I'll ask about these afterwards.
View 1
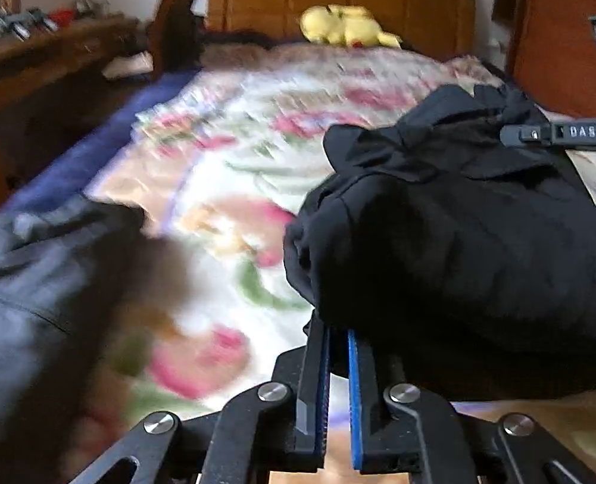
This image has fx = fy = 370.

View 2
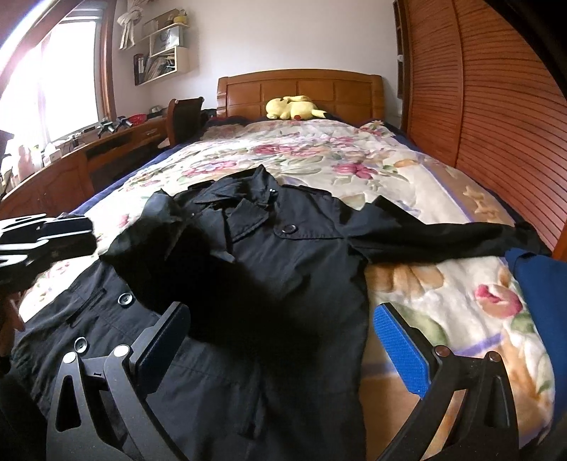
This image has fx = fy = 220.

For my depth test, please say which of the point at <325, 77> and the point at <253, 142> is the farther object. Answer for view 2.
the point at <325, 77>
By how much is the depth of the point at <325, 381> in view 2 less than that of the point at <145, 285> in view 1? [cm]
18.0 centimetres
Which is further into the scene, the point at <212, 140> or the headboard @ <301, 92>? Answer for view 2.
the headboard @ <301, 92>
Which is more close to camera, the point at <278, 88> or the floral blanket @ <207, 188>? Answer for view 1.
the floral blanket @ <207, 188>
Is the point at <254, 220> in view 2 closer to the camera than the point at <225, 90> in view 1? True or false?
true
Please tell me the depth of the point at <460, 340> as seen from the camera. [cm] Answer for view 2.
about 17.9 centimetres
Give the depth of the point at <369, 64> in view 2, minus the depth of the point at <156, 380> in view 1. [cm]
106.9 centimetres
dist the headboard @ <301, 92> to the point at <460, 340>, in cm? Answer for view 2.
about 189.0 centimetres
